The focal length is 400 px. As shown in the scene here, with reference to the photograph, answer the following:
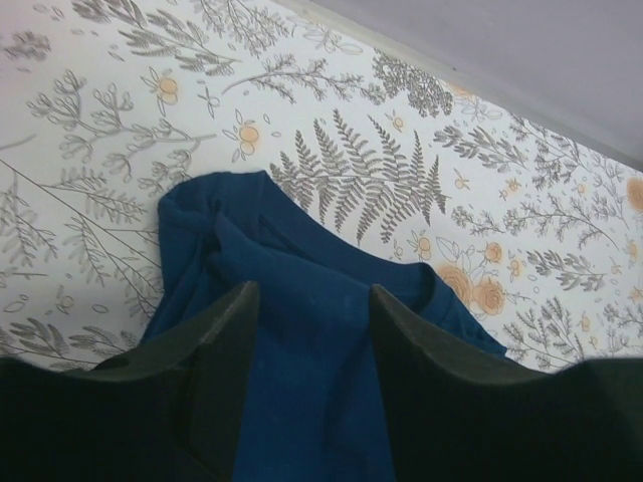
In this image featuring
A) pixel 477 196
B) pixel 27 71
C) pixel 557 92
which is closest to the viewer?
pixel 27 71

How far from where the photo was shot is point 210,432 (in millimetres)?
87

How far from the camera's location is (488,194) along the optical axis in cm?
34.1

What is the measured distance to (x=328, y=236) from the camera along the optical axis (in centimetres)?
27.3

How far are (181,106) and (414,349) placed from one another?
0.225 m

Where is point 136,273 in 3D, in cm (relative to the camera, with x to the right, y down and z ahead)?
(-10.2, 1.7, 22.5)

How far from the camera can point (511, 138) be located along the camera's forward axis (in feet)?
1.193

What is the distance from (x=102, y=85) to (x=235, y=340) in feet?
0.656

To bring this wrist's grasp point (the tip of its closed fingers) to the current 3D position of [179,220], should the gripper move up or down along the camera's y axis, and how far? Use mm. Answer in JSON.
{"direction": "up", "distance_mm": 32}

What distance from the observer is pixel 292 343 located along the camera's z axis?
0.239 meters

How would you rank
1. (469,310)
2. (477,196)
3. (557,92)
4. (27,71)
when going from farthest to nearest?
(557,92), (477,196), (469,310), (27,71)

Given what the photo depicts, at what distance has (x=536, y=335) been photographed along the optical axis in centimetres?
33.9

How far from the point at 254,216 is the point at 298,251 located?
1.47 inches

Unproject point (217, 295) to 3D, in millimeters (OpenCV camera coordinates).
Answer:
(-56, 30, 228)

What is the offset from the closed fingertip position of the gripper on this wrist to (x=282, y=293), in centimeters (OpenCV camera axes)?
(-1.7, 1.1, 8.3)

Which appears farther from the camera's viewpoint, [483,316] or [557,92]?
[557,92]

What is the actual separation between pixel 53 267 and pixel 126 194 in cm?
5.5

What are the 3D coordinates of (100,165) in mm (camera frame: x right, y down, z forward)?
(-123, -46, 226)

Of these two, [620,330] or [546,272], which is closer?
[546,272]

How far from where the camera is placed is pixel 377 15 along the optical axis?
315mm

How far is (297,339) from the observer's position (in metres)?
0.239

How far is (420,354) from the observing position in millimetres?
81

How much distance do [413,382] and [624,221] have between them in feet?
1.502

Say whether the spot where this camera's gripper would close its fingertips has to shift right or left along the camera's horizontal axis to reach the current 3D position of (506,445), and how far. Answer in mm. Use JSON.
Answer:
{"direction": "right", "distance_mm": 26}

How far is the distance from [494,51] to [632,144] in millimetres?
222

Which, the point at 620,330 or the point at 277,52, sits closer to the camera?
the point at 277,52

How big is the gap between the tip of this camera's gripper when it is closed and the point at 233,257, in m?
0.086
